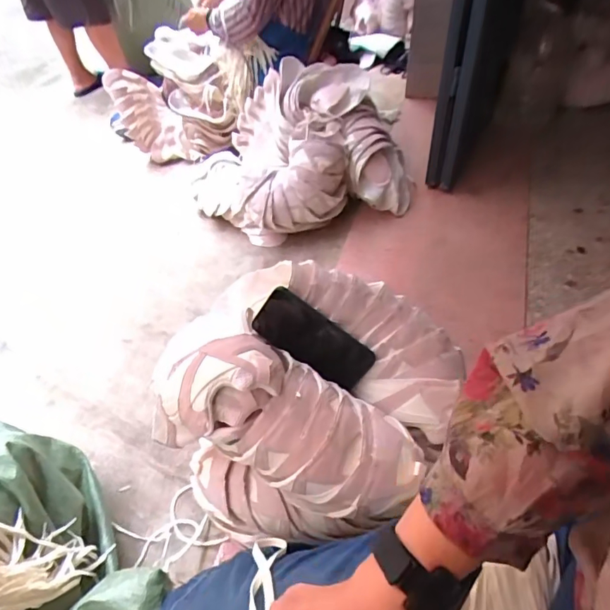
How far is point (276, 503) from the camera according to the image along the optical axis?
0.671 meters

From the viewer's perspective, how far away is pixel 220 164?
60.60 inches

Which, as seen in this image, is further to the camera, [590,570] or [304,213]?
[304,213]

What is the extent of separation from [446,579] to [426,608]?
2.2cm

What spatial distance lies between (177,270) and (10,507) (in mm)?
827

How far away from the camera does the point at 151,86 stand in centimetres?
179.1

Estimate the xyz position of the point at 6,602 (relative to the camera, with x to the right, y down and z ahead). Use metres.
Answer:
(-0.392, 0.391, 0.618)

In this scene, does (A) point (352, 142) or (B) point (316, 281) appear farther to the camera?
(A) point (352, 142)

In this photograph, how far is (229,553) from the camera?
839 millimetres

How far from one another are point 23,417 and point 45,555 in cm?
56.3

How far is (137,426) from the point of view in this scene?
1.073 metres

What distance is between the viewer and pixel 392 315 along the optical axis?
0.657 metres

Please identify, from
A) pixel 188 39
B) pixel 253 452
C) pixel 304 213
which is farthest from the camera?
pixel 188 39

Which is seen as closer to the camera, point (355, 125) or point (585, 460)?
point (585, 460)

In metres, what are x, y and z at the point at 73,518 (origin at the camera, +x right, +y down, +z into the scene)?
(-0.380, 0.350, 0.771)

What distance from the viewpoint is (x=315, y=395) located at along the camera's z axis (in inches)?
22.44

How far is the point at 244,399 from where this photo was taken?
563 millimetres

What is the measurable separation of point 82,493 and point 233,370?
0.500 meters

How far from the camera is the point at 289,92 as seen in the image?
4.650 feet

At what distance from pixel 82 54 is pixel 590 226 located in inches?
97.27

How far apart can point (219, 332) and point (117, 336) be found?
1.902 ft

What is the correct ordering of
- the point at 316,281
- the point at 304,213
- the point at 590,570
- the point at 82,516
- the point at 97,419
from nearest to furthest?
the point at 590,570 < the point at 316,281 < the point at 82,516 < the point at 97,419 < the point at 304,213

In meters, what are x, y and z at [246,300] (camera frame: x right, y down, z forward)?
(-0.100, -0.008, 0.806)
